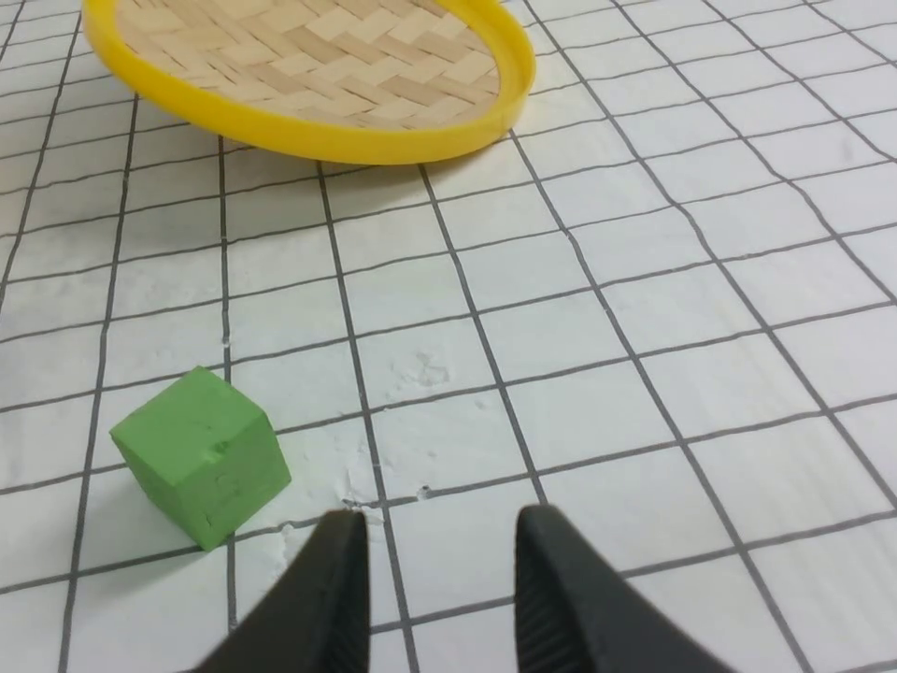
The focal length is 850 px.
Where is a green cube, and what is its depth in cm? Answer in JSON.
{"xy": [196, 442], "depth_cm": 24.4}
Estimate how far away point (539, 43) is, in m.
0.49
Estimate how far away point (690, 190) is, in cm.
36.6
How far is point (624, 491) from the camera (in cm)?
25.7
